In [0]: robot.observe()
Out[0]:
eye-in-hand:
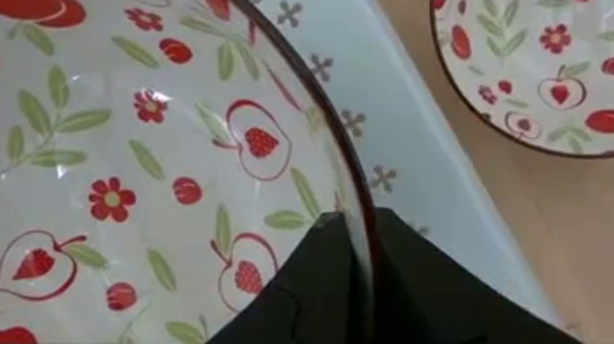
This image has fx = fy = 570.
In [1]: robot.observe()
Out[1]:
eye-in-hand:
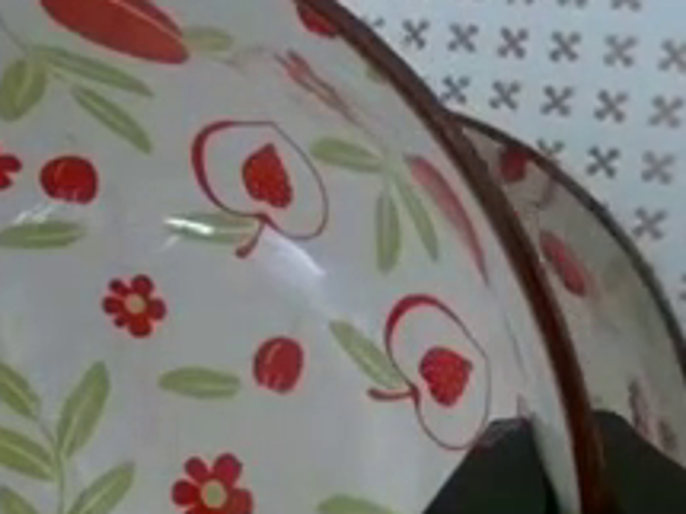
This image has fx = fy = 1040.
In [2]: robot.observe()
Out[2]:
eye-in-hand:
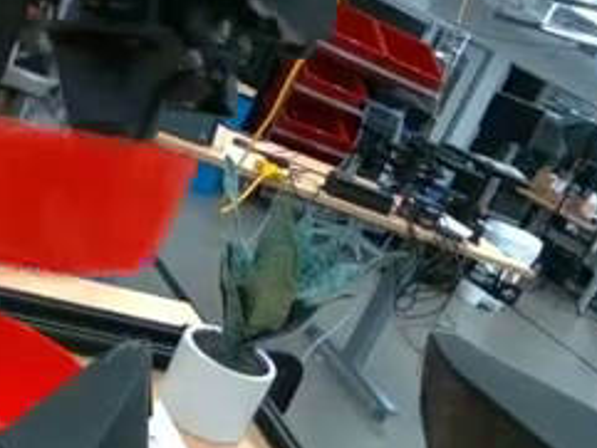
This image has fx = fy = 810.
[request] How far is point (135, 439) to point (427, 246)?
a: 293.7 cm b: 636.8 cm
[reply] a
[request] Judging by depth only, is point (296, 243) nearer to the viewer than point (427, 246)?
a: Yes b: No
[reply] a
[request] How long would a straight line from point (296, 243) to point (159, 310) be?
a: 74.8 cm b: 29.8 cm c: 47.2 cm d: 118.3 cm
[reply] b
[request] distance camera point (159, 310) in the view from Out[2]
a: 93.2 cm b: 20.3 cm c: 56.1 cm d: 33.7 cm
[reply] a
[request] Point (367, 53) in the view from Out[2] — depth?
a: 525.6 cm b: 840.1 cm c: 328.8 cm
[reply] a
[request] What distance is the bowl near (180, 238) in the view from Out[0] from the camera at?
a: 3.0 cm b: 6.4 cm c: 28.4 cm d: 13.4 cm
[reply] d
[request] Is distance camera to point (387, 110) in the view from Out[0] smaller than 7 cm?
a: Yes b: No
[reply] b
